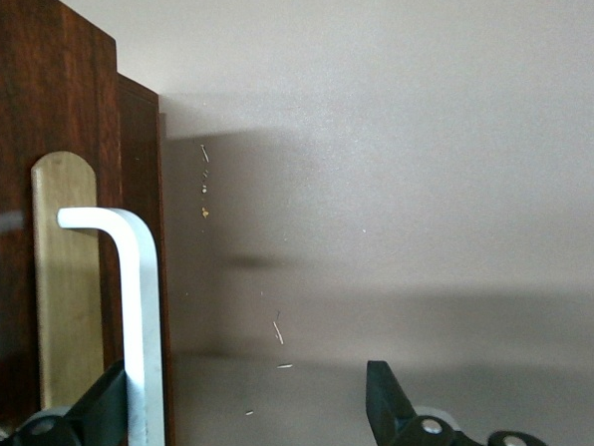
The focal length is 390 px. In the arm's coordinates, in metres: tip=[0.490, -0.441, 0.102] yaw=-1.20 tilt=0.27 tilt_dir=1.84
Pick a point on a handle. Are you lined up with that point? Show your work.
Handle: pixel (142, 318)
Where the gripper would land: (306, 302)
Offset right in the picture ≈ -0.028 m
Offset up in the picture ≈ 0.031 m (measured parallel to the ground, though from here the point appears below the landing spot)
Picture right, in the arm's axes = (cos(yaw), sin(yaw)) = (cos(-1.20), sin(-1.20)) = (0.362, -0.932)
Picture up, in the arm's axes = (-sin(yaw), cos(yaw)) = (0.932, 0.362)
Move = offset right × picture right + offset up × picture up = -0.028 × (0.362, -0.932) + 0.031 × (0.932, 0.362) = (0.019, 0.037) m
Target = tip + move = (0.490, -0.441) + (0.019, 0.037) = (0.509, -0.404) m
Distance to move = √(0.019² + 0.037²) = 0.042 m
Lined up (within 0.02 m)? 0.042 ≥ 0.02, so no
